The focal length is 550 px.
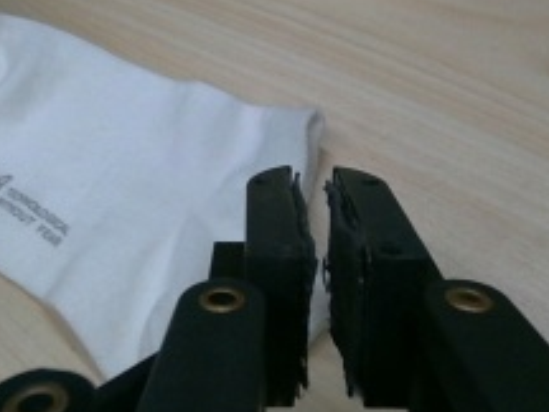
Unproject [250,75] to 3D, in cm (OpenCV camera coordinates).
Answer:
(-0.8, -4.4, 18.3)

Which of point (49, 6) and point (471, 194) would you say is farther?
point (49, 6)

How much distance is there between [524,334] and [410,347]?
0.053ft

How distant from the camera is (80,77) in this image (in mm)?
186

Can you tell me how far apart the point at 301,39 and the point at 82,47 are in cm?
7.7

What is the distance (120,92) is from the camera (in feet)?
0.596

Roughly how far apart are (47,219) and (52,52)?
65 mm

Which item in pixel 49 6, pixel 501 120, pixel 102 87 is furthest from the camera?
pixel 49 6

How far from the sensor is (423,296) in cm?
7.3

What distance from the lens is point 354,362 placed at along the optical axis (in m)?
0.078

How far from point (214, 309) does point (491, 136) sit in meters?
0.118

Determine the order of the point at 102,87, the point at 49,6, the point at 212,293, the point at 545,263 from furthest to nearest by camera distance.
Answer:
the point at 49,6 > the point at 102,87 > the point at 545,263 > the point at 212,293

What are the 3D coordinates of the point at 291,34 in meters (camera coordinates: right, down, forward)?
(0.006, -0.060, 0.189)

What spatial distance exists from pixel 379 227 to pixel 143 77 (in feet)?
0.417

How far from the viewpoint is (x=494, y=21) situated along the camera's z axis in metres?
0.179

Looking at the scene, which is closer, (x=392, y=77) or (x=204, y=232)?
(x=204, y=232)

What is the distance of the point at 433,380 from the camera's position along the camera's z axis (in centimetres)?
6.9

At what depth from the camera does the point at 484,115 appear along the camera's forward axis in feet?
0.531

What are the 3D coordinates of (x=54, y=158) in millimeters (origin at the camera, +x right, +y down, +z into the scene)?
(-71, -15, 175)

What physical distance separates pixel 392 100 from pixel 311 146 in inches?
1.29

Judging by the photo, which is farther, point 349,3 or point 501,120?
point 349,3

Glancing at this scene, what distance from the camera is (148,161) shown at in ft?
0.559

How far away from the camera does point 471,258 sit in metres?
0.142
